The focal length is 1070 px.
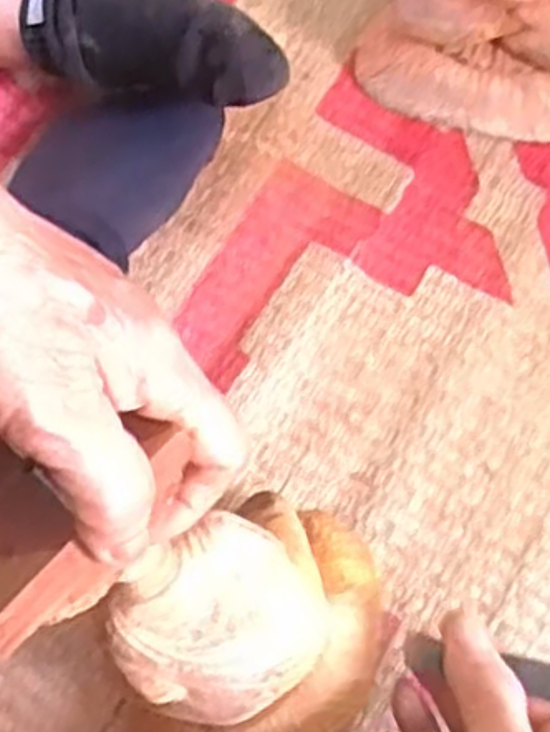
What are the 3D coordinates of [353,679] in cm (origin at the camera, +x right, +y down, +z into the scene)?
(2.9, 11.7, 40.1)

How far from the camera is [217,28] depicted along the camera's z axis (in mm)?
447

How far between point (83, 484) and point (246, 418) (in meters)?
0.235

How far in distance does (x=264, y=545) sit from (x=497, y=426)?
17.5 centimetres

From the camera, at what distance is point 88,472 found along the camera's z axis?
26.6 cm

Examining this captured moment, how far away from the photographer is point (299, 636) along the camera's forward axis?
14.93 inches

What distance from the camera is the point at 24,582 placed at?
0.285m

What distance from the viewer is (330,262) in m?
0.525

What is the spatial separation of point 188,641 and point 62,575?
0.079 m

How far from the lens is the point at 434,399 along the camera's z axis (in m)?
0.505

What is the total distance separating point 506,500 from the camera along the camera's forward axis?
490 millimetres

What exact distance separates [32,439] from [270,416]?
24.7 centimetres

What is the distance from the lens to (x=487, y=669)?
1.248 feet

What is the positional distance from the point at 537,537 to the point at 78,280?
0.960 feet

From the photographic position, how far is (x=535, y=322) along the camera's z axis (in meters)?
0.522

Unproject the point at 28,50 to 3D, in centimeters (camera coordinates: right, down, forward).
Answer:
(-11.5, -14.7, 49.4)

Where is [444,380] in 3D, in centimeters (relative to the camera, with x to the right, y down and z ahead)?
(8.0, 0.7, 50.9)
